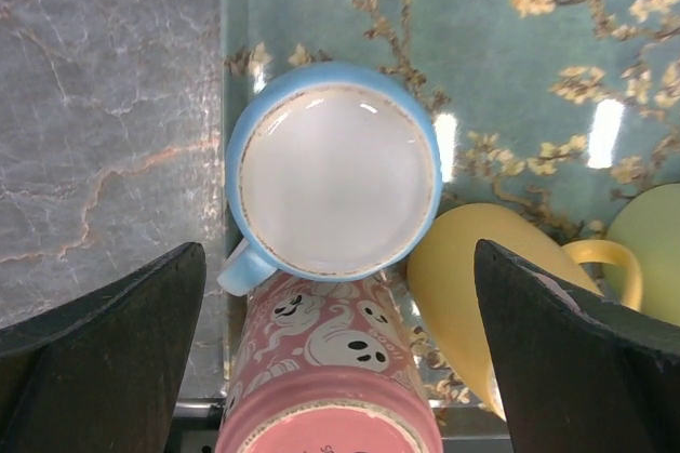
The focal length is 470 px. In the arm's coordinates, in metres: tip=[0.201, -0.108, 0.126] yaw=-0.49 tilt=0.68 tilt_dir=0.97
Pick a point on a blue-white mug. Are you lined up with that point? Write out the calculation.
Blue-white mug: at (331, 155)
Going straight down, the gripper lands at: (333, 234)
Error right in the picture ≈ -0.001 m
Error up in the picture ≈ 0.029 m
Picture right, in the arm's axes = (cos(yaw), sin(yaw)) = (cos(-0.49), sin(-0.49)) = (0.882, -0.471)
Picture up, in the arm's axes = (-sin(yaw), cos(yaw)) = (0.471, 0.882)
Move = error right × picture right + error up × picture up = -0.001 × (0.882, -0.471) + 0.029 × (0.471, 0.882) = (0.013, 0.026) m
Target = tip + move = (0.201, -0.108) + (0.013, 0.026) = (0.214, -0.082) m
Length of the move = √(0.013² + 0.026²) = 0.029 m
Lined up (within 0.02 m)? 0.029 ≥ 0.02, so no
